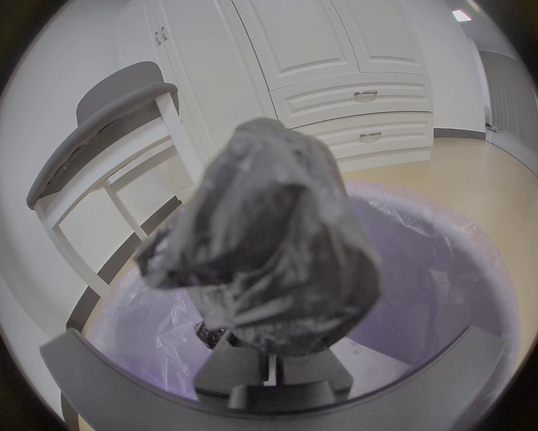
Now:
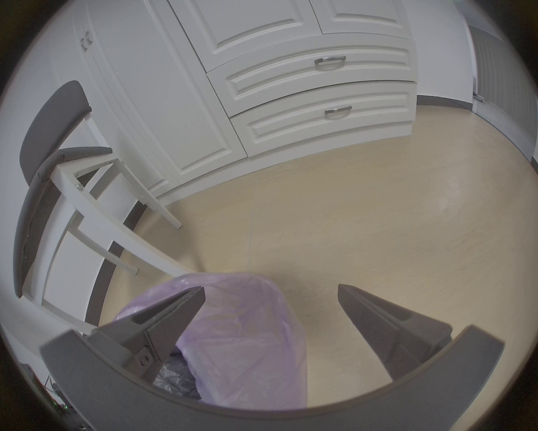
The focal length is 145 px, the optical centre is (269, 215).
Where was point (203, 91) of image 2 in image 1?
[264, 105]
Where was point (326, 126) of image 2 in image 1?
[360, 147]
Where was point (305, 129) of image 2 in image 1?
[343, 149]
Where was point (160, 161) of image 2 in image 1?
[210, 160]
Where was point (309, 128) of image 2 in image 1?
[346, 148]
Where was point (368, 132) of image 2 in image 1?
[394, 155]
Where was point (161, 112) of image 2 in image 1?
[224, 116]
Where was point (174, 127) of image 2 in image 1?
[232, 131]
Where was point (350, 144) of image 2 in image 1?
[379, 165]
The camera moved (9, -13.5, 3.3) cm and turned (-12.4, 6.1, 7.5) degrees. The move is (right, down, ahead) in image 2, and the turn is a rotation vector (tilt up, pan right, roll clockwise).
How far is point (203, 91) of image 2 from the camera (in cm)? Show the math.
Same point in image 1: (264, 105)
Lens distortion: too large to triangulate
Depth by eye ~ 38.2 cm
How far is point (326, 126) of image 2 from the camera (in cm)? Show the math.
Same point in image 1: (360, 147)
Lens distortion: too large to triangulate
Depth by eye ~ 49.1 cm
